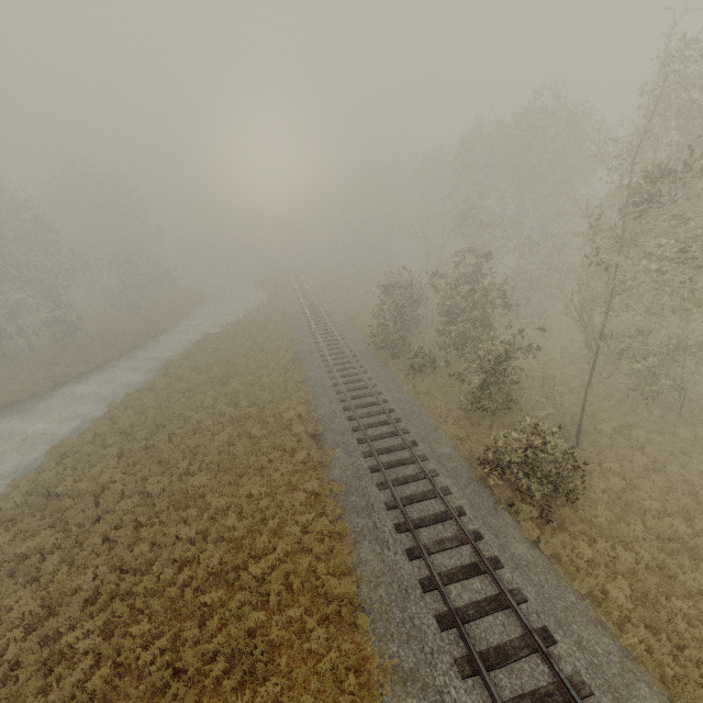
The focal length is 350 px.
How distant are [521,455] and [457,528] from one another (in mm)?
3180

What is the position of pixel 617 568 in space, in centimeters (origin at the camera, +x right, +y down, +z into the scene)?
(780, 635, 1029)

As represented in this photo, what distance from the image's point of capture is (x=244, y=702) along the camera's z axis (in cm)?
791

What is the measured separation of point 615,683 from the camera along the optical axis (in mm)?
7695

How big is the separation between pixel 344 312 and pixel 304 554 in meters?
28.1

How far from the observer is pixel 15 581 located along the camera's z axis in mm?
11445

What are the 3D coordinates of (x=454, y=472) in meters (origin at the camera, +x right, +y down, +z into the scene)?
(4.10, 4.85, 14.03)

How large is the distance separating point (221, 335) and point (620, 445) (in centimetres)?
3048

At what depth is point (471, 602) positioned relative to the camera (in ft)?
30.4

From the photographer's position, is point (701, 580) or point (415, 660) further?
point (701, 580)

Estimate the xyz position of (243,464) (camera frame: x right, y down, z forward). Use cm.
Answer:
(-493, 514, 1603)

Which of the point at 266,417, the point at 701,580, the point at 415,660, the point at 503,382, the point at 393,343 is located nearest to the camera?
the point at 415,660

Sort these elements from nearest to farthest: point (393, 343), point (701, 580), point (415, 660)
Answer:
point (415, 660) < point (701, 580) < point (393, 343)

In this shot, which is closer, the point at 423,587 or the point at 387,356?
the point at 423,587

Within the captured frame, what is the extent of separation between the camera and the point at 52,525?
13828 millimetres

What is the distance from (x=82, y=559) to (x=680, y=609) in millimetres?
18159

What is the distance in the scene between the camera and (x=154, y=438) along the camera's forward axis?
18.3 meters

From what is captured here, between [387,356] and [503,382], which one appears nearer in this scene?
[503,382]

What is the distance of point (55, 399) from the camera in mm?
24578
